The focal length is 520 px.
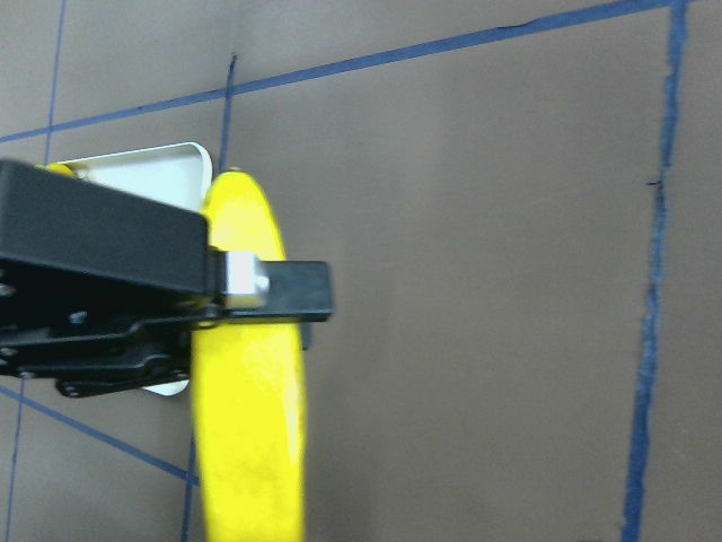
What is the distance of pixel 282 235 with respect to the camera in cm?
48.2

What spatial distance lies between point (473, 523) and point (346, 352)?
6.13 inches

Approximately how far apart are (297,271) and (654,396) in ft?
0.774

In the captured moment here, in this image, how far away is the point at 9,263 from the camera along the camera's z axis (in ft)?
0.429

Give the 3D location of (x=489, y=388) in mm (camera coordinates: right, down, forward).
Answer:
(87, 82, 358)

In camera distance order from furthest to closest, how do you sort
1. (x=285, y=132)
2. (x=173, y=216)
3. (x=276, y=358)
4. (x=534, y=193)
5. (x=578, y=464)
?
1. (x=285, y=132)
2. (x=534, y=193)
3. (x=578, y=464)
4. (x=276, y=358)
5. (x=173, y=216)

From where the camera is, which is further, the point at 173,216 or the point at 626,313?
the point at 626,313

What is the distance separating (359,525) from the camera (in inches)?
16.18

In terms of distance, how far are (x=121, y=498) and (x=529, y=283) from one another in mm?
530

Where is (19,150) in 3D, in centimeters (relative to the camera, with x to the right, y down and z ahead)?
(-54.7, -18.9, 83.0)

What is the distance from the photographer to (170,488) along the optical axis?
549 millimetres

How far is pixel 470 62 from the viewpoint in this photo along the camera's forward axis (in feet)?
1.256

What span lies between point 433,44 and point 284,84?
157 millimetres

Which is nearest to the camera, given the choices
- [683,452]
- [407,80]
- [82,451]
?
[683,452]

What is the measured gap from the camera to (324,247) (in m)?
0.452

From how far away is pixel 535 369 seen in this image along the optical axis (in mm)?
341

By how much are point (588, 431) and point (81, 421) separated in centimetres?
60.9

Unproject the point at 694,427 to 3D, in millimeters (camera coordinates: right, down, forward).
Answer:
(185, 88, 289)

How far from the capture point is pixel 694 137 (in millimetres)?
298

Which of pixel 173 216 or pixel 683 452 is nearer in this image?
pixel 173 216

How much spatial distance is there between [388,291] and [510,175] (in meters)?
0.126

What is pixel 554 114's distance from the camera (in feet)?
1.132
